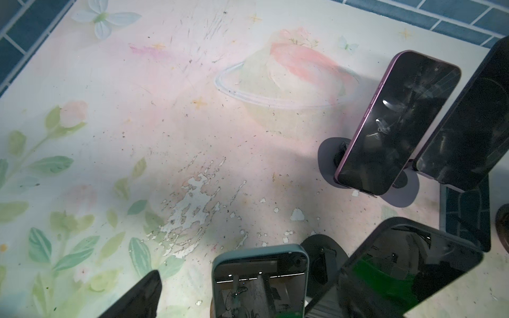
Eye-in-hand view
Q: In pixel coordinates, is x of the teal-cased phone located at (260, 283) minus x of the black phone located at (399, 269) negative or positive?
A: negative
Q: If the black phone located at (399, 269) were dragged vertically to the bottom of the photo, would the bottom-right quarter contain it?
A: yes
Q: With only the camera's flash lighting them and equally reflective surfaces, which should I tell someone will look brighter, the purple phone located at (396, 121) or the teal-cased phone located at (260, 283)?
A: the teal-cased phone
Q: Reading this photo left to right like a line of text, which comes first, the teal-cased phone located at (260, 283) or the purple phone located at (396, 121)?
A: the teal-cased phone
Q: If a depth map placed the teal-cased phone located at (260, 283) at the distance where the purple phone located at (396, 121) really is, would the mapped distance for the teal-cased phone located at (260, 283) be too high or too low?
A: too high
